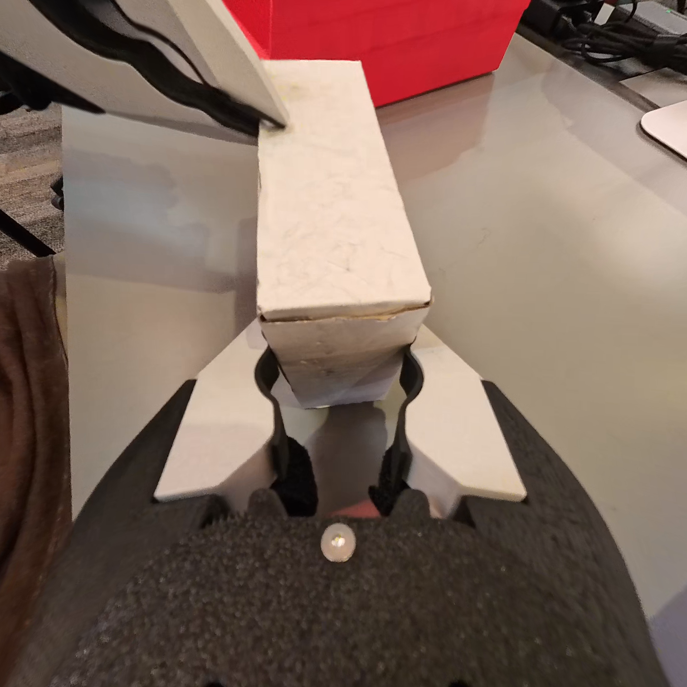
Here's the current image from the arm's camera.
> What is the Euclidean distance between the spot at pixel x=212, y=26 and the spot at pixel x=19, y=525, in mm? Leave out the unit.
291
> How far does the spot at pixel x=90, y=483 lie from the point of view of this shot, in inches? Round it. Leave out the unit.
6
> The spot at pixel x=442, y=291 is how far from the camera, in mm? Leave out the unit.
213
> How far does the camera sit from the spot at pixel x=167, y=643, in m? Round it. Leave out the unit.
0.04
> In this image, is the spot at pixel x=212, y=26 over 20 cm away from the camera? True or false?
False.
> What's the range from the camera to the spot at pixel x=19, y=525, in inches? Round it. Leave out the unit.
7
